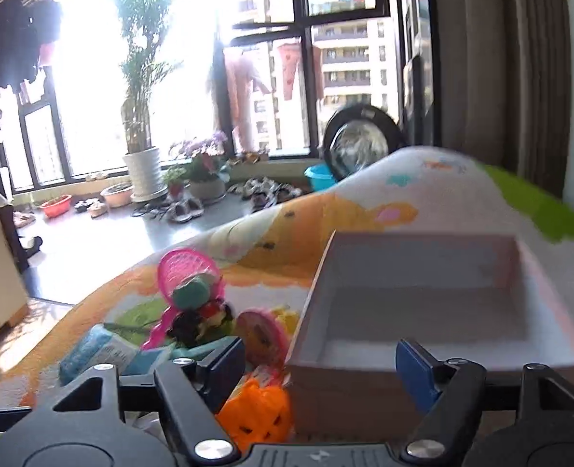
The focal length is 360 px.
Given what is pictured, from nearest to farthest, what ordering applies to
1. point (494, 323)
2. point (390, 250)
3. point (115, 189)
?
point (494, 323) < point (390, 250) < point (115, 189)

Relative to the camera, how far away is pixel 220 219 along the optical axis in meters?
2.173

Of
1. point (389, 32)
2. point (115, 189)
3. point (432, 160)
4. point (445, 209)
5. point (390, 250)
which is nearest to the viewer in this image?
point (390, 250)

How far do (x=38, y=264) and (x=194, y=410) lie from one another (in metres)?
2.447

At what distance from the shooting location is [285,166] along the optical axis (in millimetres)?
2496

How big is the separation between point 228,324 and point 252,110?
2565mm

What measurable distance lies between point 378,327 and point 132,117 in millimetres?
2649

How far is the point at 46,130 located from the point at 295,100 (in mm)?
2605

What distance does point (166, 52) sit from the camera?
96.50 inches

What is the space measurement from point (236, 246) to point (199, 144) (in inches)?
83.37

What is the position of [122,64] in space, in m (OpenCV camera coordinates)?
(-1.284, -1.299, 2.336)

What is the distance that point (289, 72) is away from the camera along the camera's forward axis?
250.4 cm

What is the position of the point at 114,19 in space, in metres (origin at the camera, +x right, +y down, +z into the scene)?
(-1.452, -1.753, 2.305)

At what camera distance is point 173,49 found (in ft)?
8.023

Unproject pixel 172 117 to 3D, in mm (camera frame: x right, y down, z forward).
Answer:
(-932, -932, 2688)

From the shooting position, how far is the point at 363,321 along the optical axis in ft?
1.043

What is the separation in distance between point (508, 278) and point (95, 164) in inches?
136.58

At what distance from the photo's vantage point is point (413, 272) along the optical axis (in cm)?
34.8

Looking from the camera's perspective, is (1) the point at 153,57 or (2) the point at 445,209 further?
(1) the point at 153,57

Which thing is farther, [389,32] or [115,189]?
[115,189]

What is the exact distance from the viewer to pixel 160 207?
2482 millimetres

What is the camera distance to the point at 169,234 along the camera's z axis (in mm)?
2065

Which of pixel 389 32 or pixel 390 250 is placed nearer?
pixel 390 250
